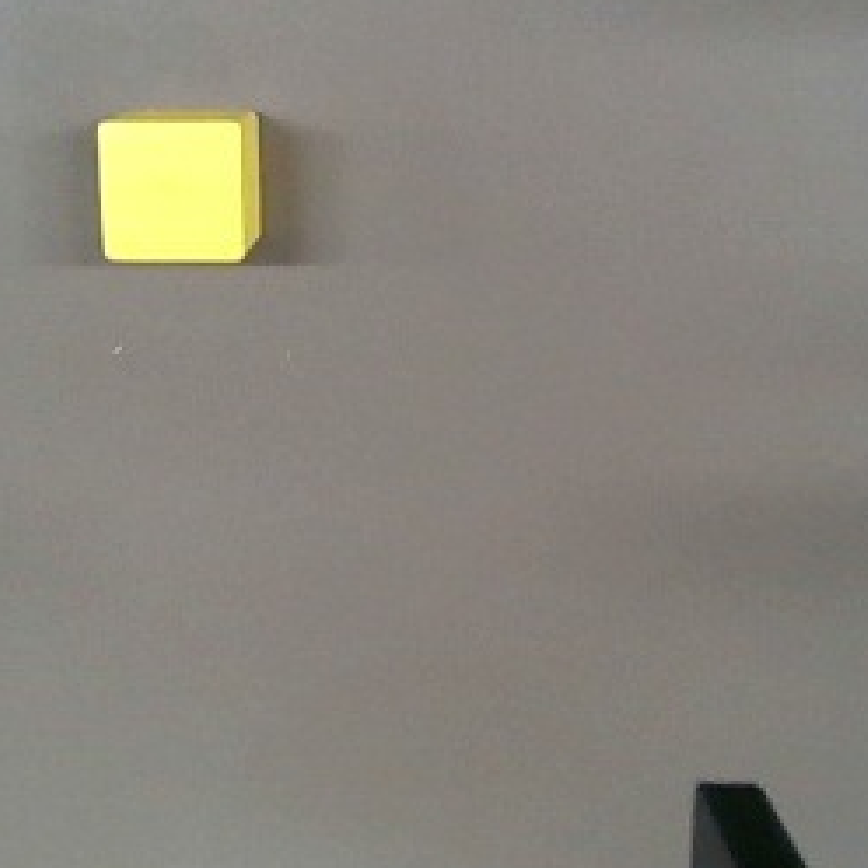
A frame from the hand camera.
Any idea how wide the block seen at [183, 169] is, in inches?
2.2 in
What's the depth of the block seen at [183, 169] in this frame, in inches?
18.5 in
